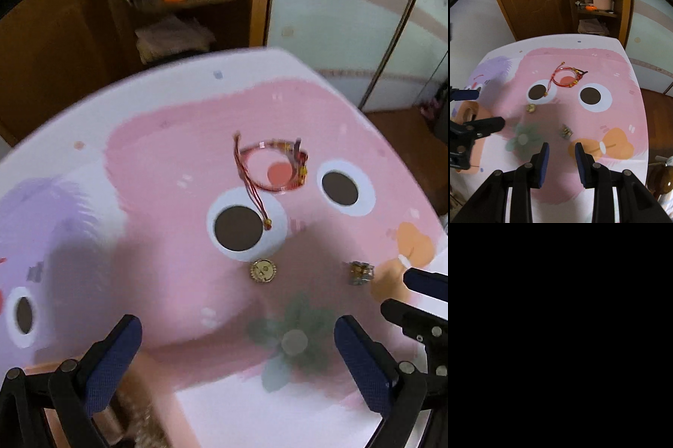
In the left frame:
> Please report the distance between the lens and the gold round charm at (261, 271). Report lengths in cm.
18.2
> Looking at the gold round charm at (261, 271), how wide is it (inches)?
0.8
